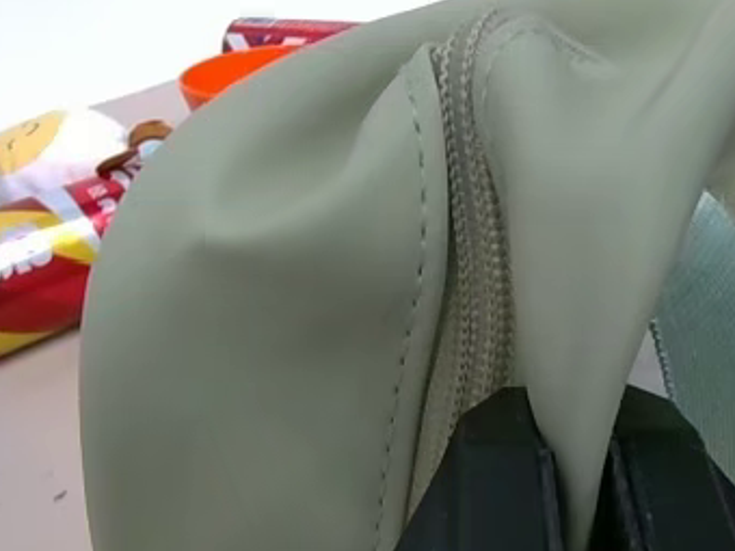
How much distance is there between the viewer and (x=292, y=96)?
0.117m

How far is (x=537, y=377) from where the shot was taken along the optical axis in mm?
84

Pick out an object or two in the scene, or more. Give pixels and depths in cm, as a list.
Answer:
- zipper (478, 260): 9.5 cm

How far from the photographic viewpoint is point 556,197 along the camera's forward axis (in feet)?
0.284

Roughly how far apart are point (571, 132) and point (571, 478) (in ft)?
0.124

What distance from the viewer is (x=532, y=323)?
0.086 meters

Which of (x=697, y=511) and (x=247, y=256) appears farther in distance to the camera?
(x=247, y=256)

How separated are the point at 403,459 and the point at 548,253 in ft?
0.108

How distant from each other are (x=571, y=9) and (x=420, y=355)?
55 millimetres

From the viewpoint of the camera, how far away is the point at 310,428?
10.8 centimetres

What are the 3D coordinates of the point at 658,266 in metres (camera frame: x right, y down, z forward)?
(0.028, -0.001, 0.079)

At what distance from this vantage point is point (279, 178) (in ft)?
0.367

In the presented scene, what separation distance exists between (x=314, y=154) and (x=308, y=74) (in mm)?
13

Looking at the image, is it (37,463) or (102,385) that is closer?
(102,385)

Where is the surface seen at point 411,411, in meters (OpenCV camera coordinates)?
(0.005, 0.016, 0.101)

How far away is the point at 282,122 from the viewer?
11.6 cm

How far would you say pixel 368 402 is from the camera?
10.4 cm

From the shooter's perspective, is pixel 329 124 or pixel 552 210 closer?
pixel 552 210
